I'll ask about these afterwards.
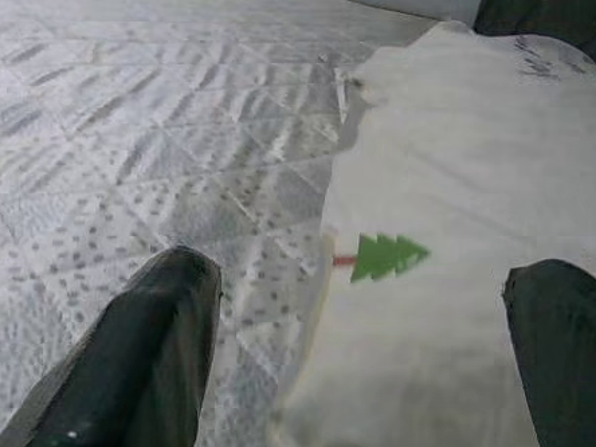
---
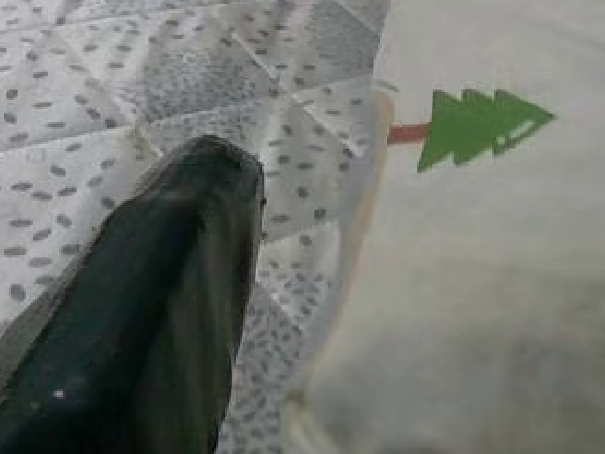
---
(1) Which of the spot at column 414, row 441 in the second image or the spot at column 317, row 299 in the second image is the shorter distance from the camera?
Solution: the spot at column 414, row 441 in the second image
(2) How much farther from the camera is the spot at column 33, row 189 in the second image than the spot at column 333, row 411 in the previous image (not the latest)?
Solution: 77 millimetres
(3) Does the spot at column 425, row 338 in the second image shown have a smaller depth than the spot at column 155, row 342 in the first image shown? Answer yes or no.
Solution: no
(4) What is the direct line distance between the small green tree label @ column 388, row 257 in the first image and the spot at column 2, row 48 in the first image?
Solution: about 665 millimetres
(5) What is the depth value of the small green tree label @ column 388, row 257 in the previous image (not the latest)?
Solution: about 319 millimetres
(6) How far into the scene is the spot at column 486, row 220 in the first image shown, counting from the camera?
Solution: about 313 millimetres
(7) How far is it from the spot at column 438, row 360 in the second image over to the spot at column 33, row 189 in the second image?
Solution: about 217 millimetres
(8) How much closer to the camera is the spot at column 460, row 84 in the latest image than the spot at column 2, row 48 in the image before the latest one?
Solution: 476 millimetres
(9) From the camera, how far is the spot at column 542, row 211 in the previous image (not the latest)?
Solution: about 310 millimetres
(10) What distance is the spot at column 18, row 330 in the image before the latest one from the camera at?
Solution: about 362 millimetres
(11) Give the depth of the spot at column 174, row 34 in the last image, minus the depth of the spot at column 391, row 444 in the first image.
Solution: 210 millimetres
